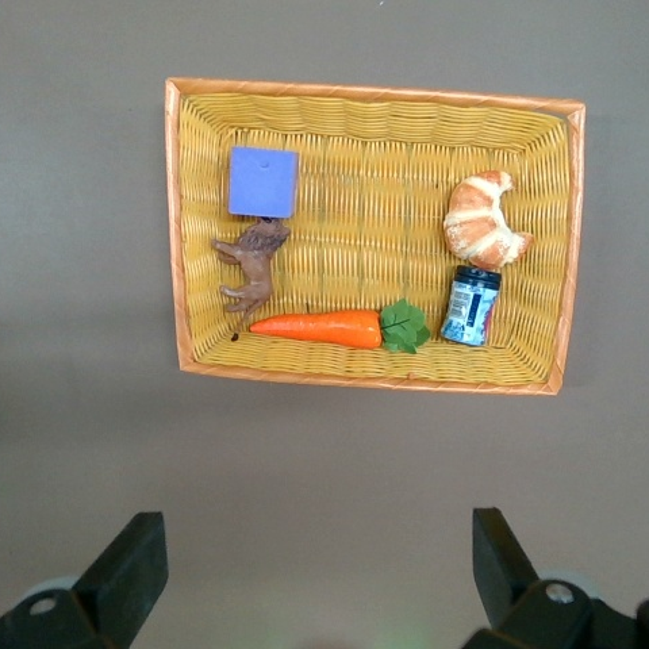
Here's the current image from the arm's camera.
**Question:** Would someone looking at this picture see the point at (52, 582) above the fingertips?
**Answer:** no

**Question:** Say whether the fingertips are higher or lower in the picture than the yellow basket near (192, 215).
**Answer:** lower

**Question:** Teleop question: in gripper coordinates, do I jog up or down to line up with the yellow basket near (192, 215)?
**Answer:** up

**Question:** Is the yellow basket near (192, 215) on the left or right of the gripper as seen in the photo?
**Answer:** left

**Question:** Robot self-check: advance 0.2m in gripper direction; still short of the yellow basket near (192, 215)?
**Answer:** yes

